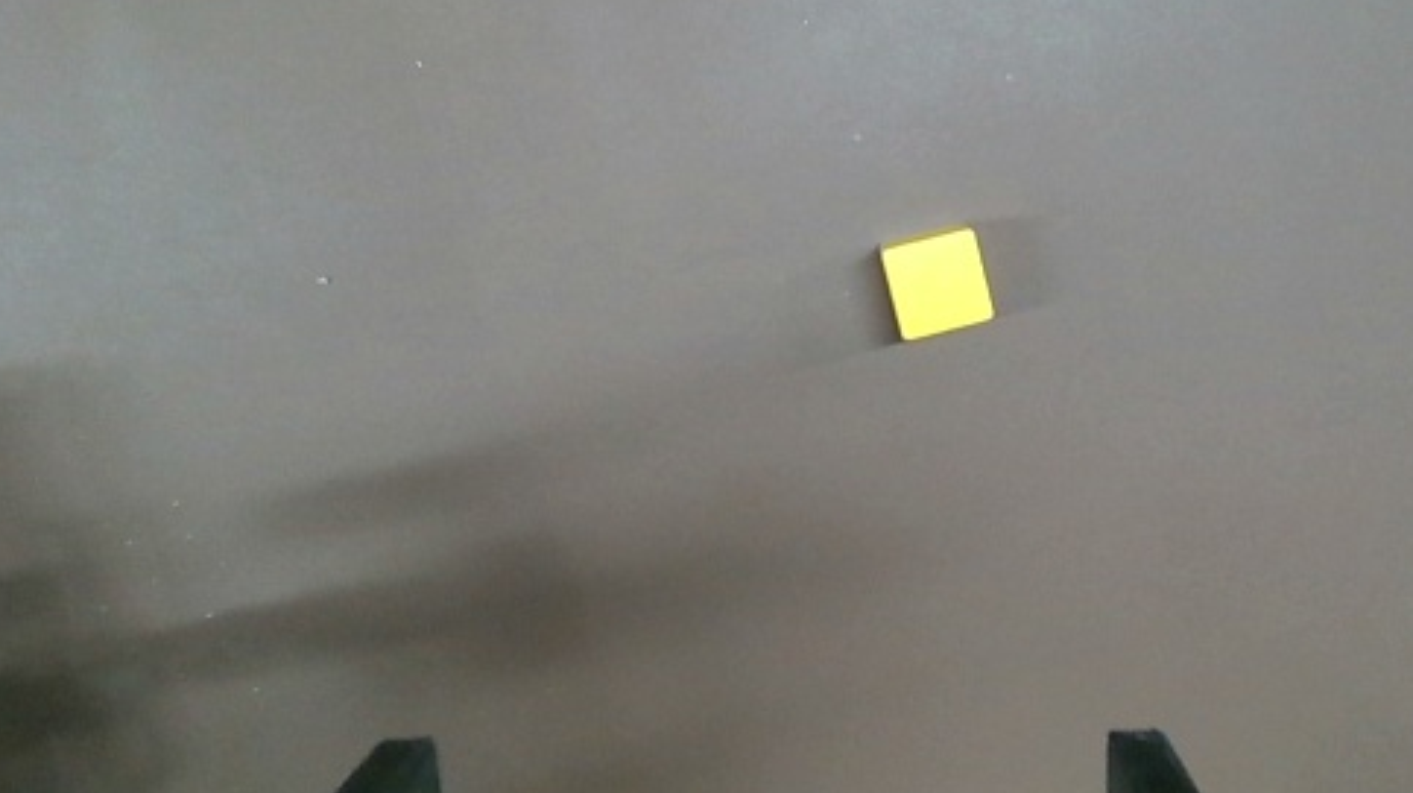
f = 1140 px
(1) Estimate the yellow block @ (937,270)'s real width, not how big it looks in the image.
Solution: Probably around 51 millimeters.
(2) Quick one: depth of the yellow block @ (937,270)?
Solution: Approximately 605 millimeters.
